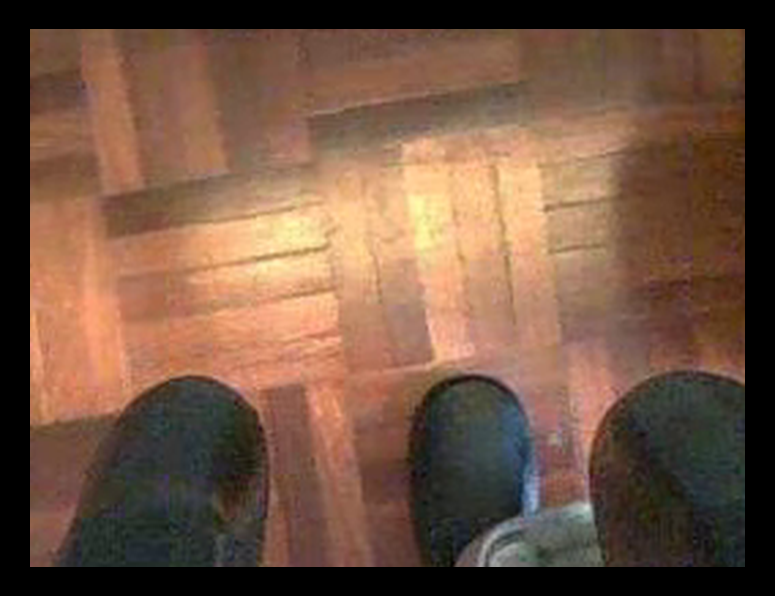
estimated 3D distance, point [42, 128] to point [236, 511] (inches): 23.3
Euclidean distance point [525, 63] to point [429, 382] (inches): 7.3
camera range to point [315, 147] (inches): 24.8
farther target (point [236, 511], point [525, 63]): point [525, 63]
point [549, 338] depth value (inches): 25.0
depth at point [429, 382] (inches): 25.0
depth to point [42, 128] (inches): 24.8
